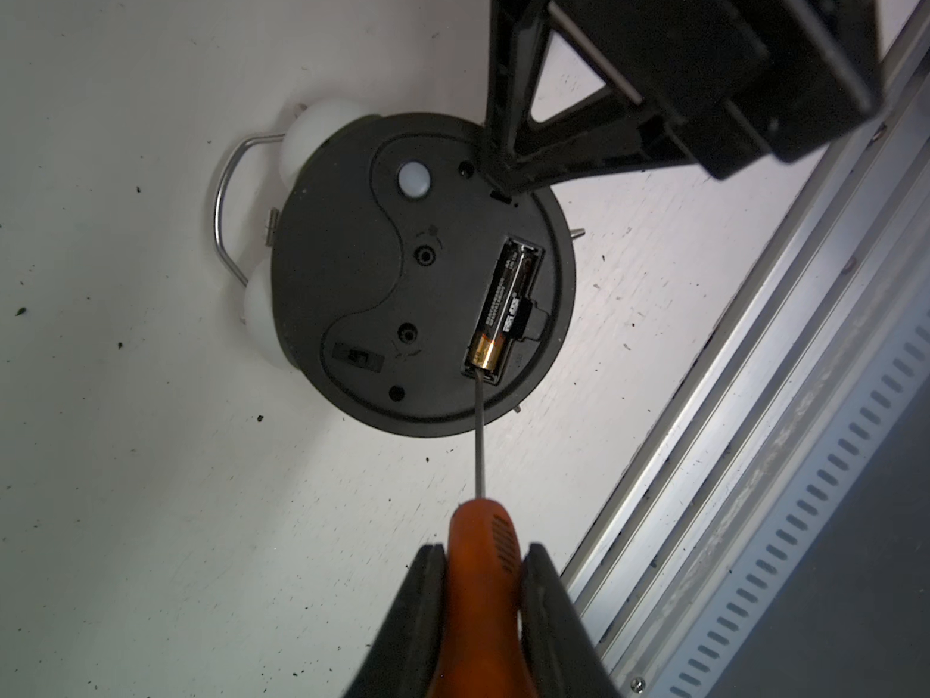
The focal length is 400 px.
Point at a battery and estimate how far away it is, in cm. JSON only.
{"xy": [506, 301], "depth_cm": 16.0}
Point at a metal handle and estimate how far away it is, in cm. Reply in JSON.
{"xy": [256, 140], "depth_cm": 18.9}
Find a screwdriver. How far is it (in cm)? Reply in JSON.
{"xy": [482, 666], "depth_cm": 6.0}
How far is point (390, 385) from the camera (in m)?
0.161
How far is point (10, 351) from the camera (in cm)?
19.4
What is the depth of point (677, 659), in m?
0.265
